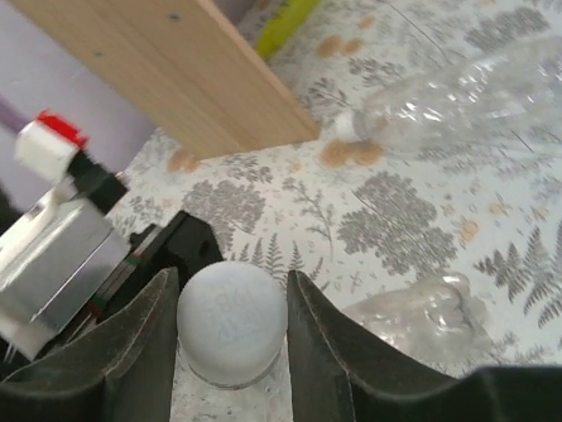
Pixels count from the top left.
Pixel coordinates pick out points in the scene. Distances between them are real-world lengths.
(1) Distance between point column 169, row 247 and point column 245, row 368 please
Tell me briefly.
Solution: Estimated: 0.092 metres.
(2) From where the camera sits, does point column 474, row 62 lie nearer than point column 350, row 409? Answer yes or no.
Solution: no
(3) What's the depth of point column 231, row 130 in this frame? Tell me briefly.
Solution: The camera is 0.606 metres from point column 231, row 130.
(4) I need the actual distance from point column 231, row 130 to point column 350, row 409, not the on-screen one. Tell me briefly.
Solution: I get 0.561 metres.
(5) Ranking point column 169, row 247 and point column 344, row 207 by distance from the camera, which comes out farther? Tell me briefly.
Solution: Point column 344, row 207 is the more distant one.
